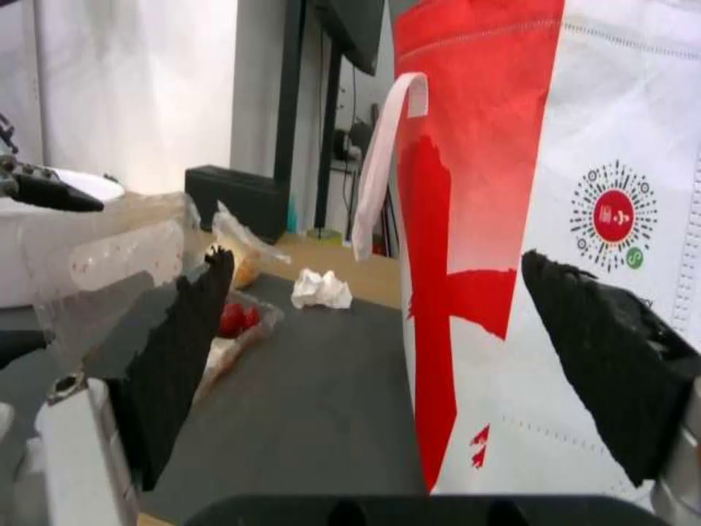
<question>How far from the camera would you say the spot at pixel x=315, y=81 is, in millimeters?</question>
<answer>1300 mm</answer>
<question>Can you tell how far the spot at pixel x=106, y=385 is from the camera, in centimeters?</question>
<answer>7.0 cm</answer>
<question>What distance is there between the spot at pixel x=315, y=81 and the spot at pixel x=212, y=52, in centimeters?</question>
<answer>50.5 cm</answer>
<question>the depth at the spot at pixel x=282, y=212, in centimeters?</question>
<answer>81.5 cm</answer>
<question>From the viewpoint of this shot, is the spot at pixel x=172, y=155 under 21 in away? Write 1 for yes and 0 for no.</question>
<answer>0</answer>
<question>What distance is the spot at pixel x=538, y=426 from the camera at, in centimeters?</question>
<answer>21.5 cm</answer>
